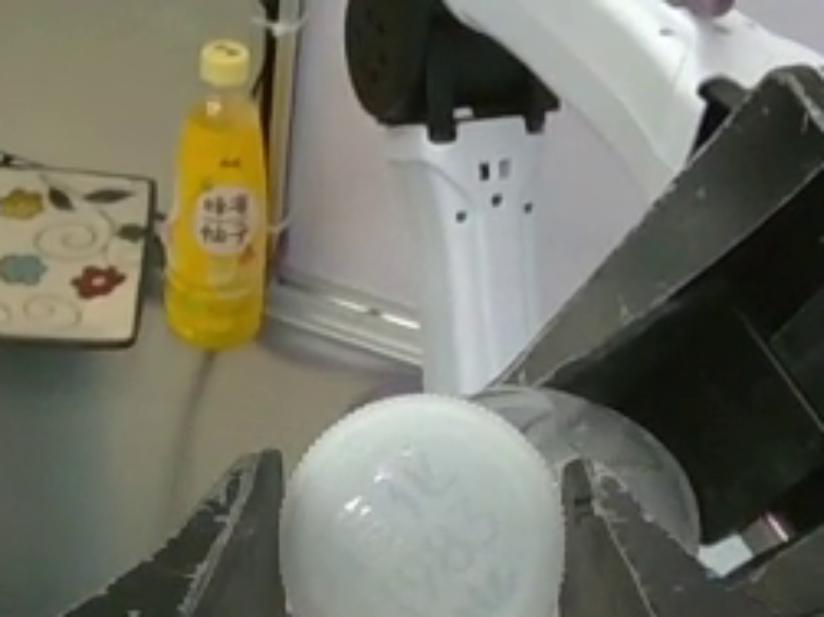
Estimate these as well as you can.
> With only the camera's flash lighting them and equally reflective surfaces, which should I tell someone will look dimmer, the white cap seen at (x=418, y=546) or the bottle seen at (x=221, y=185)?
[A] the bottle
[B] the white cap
[A]
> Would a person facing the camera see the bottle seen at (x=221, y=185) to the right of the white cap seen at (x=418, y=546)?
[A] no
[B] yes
[B]
